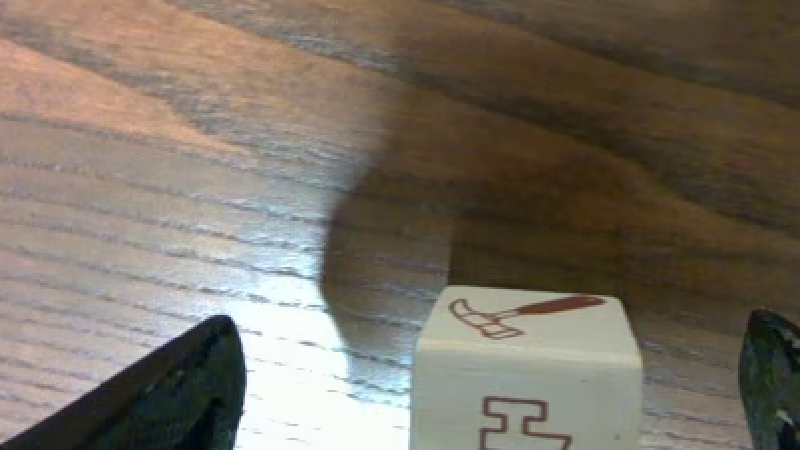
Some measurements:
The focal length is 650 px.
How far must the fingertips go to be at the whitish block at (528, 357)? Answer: 0.6 inches
